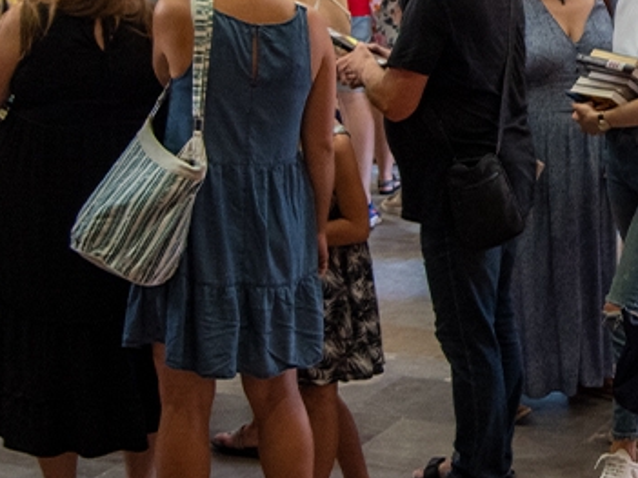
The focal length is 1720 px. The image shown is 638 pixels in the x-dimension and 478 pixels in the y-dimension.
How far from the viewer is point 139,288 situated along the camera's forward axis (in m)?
3.77

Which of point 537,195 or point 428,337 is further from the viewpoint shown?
point 428,337

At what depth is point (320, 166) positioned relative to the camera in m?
3.77

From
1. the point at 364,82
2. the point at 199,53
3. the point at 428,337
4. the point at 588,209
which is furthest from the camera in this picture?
the point at 428,337

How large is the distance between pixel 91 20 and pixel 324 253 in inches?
29.7

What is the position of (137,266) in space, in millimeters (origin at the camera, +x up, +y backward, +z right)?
(-58, -3621, -383)

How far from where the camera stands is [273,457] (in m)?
3.85

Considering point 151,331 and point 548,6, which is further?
point 548,6

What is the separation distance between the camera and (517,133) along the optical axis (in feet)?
14.2

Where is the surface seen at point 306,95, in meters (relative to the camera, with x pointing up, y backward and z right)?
(0.31, -3.71, -0.03)

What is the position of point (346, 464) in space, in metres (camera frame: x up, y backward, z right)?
(-0.56, -4.36, 0.07)

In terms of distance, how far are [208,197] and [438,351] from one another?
2.20 metres

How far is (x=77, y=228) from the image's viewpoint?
3.69 meters

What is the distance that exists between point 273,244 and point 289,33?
1.49 feet

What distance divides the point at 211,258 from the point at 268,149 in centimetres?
26

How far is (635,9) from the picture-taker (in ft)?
15.1

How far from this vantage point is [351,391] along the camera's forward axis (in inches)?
211

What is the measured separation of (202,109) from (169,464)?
783 mm

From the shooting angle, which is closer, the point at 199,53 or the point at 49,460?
the point at 199,53

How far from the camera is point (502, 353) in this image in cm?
440

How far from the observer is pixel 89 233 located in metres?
3.66

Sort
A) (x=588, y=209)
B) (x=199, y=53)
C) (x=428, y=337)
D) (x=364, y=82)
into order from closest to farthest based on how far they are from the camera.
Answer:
(x=199, y=53) → (x=364, y=82) → (x=588, y=209) → (x=428, y=337)

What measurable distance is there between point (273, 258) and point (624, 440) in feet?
4.29
